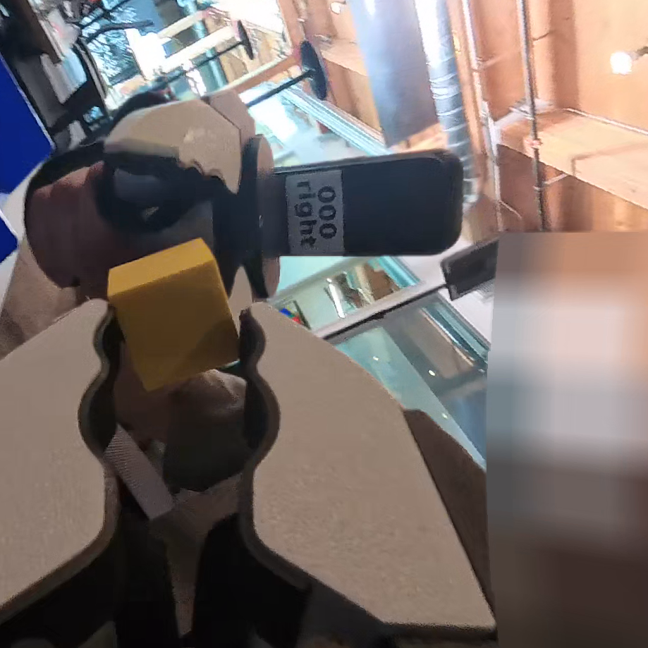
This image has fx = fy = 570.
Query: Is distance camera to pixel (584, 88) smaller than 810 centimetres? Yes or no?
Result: Yes
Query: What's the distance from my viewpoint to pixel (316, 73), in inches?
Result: 158.0
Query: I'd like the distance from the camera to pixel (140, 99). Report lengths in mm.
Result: 226
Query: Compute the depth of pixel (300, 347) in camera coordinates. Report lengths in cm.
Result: 11.1
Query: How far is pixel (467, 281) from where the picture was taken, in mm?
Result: 3051
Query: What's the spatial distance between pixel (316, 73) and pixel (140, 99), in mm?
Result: 4107
